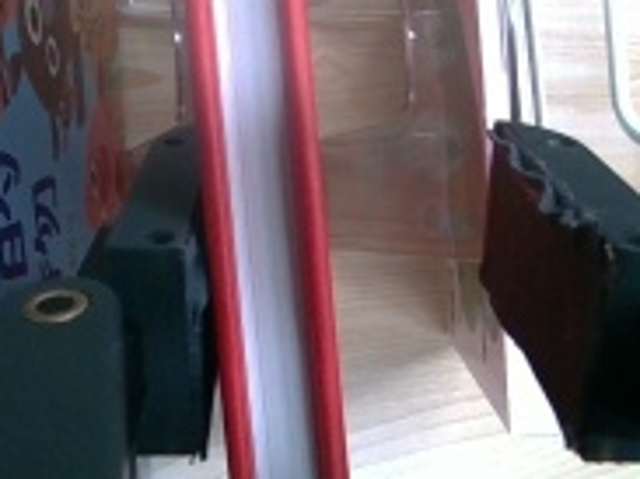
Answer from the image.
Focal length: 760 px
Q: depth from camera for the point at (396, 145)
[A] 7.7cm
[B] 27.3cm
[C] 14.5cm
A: [B] 27.3cm
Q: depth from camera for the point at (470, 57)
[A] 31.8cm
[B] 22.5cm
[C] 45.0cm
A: [B] 22.5cm
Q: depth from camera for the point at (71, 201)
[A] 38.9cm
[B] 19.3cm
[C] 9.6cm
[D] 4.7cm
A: [B] 19.3cm
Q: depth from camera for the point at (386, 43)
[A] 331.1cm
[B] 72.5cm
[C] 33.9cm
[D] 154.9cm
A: [C] 33.9cm
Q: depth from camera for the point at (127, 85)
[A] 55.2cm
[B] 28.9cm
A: [B] 28.9cm
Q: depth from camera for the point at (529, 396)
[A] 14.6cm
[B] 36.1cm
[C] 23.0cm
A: [C] 23.0cm
